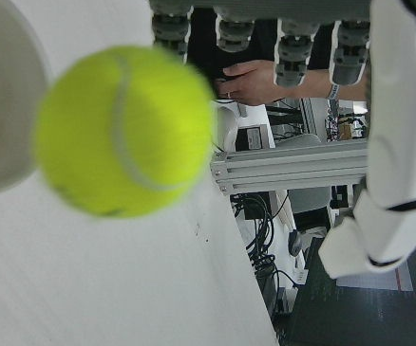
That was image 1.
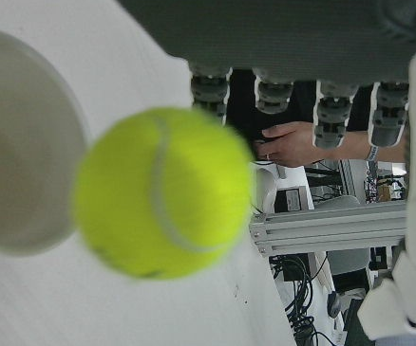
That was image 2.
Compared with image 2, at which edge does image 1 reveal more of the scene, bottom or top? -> bottom
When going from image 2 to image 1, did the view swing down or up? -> down
